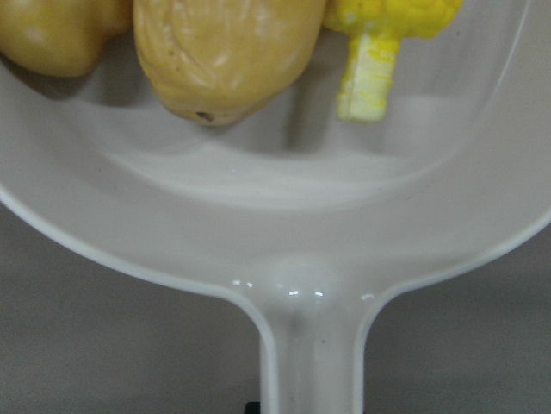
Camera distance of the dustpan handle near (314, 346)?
Approx. 120 millimeters.
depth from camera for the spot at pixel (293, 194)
Approx. 167 millimeters.
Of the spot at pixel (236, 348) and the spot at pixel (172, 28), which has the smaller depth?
The spot at pixel (172, 28).
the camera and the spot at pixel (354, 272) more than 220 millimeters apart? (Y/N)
N.
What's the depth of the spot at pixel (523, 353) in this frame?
Approx. 224 millimeters.
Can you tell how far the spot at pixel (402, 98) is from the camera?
Approx. 176 millimeters.
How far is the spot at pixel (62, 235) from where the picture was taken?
Approx. 102 millimeters.
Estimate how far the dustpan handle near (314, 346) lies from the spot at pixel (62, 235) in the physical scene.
Approx. 77 millimeters.
